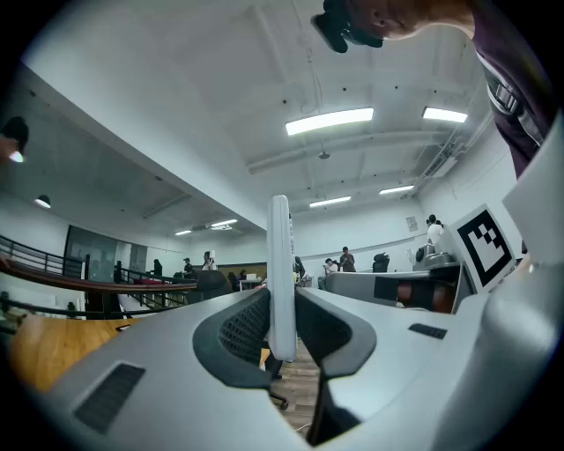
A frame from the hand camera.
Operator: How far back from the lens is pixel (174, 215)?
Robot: 4.57 m
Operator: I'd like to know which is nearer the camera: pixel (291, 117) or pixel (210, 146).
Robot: pixel (210, 146)
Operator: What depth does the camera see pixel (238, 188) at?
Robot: 2.66 m
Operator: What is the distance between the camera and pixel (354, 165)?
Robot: 3.45 m
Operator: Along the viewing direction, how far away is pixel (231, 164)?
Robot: 2.48 m
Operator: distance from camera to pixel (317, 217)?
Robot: 5.54 m
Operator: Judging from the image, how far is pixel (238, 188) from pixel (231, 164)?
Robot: 0.51 m
